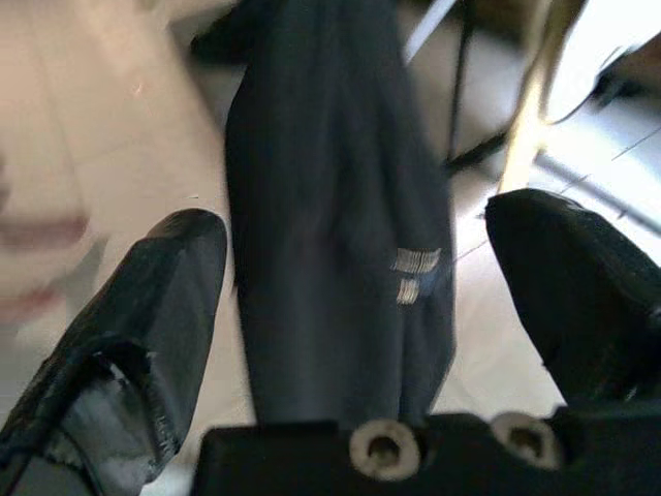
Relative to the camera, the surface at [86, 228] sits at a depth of 0.824 meters.
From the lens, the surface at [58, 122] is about 0.871 meters away.
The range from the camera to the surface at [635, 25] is 0.534 meters.
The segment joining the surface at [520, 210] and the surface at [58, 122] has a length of 1.025 meters.
